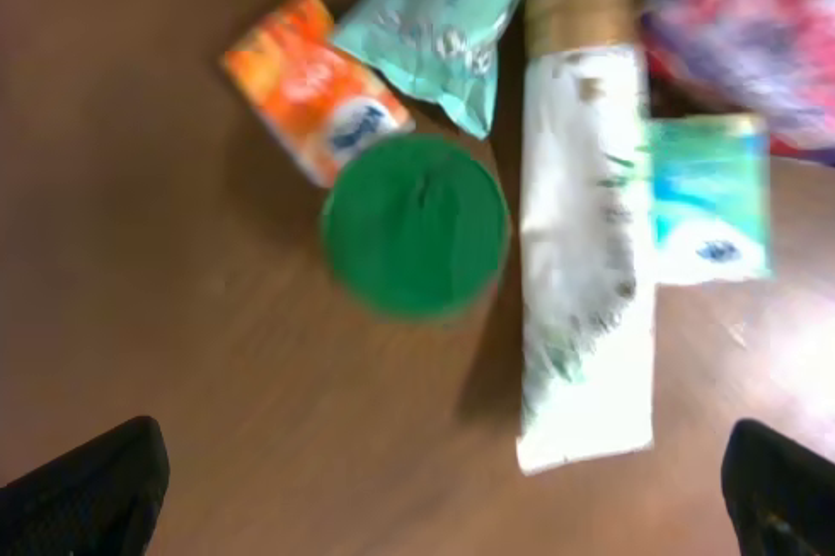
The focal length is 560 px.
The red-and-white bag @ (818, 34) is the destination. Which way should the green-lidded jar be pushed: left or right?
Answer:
Right
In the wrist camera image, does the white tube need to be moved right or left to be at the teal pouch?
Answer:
Left
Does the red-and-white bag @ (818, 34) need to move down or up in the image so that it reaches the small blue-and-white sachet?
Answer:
Down
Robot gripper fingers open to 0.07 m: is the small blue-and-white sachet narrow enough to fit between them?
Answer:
Yes
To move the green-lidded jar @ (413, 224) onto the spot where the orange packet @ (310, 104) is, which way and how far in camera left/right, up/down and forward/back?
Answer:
0.051 m to the left, 0.059 m up, 0.061 m forward
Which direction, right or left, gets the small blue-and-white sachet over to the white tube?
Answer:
Left
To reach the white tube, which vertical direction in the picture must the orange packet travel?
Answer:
Down
